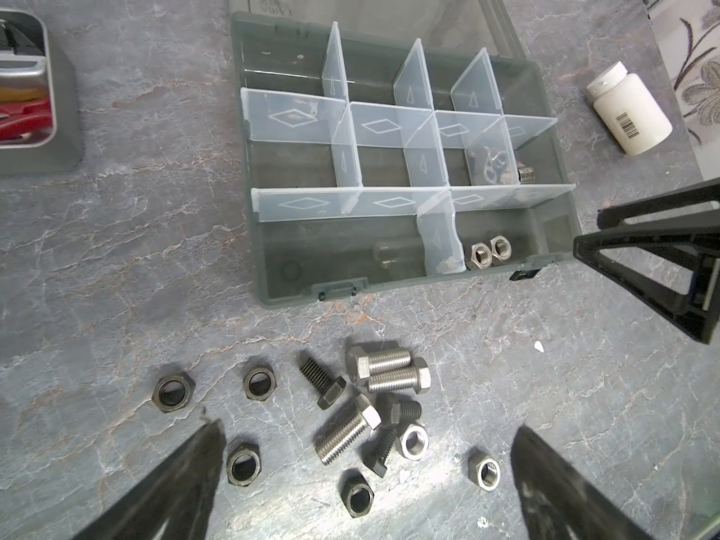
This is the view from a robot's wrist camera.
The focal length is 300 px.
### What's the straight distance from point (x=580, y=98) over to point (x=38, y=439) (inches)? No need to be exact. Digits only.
24

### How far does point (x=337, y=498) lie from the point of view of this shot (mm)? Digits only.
222

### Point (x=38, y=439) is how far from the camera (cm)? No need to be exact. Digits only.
18

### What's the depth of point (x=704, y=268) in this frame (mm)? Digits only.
153

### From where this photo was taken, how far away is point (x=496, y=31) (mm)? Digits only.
348

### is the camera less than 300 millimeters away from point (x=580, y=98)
nope

